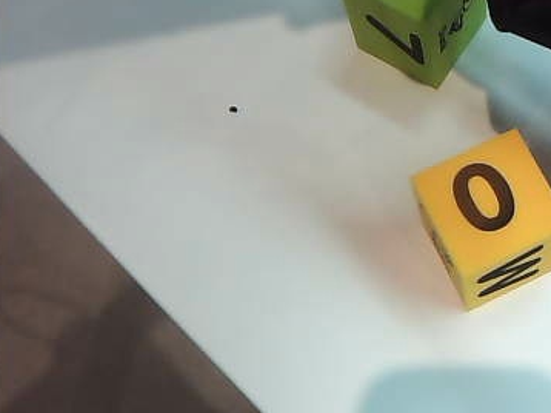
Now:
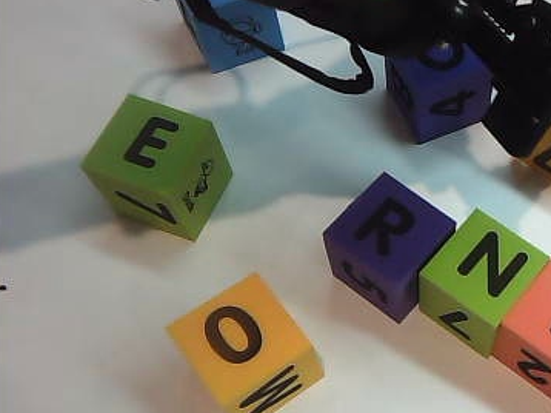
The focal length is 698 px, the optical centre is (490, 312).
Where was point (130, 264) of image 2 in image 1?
[365, 105]
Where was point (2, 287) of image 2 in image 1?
[233, 108]
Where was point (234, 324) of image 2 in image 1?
[486, 186]
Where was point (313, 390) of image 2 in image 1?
[546, 280]
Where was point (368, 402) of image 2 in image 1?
out of view
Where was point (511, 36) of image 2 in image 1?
moved
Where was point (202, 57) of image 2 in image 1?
out of view
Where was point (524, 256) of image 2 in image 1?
out of view
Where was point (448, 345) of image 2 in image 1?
out of view
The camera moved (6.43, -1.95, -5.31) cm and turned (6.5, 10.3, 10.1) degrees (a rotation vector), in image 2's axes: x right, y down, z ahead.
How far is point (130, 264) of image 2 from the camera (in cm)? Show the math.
Match in image 1: (365, 105)
Lens distortion: small
With the camera's turn undone = (365, 105) rotated by (-6.5, -10.3, -10.1) degrees = (206, 217)
Disparity in x = 206 - 130 = 76 px
Pixels from centre = 206 - 490 = -284 px
Depth = (focal length * move right - pixels from centre * move ahead) / disparity = (698 * 6.43 - (-284) * (-5.31)) / 76 = (4488.14 - 1508.04) / 76 = 2980.1 / 76 = 39.2 cm
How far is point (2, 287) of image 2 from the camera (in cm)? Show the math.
Match in image 1: (233, 108)
Lens distortion: small
With the camera's turn undone = (233, 108) rotated by (-6.5, -10.3, -10.1) degrees = (59, 239)
Disparity in x = 59 - 2 = 57 px
Pixels from centre = 59 - 490 = -431 px
Depth = (focal length * move right - pixels from centre * move ahead) / disparity = (698 * 6.43 - (-431) * (-5.31)) / 57 = (4488.14 - 2288.61) / 57 = 2199.53 / 57 = 38.6 cm
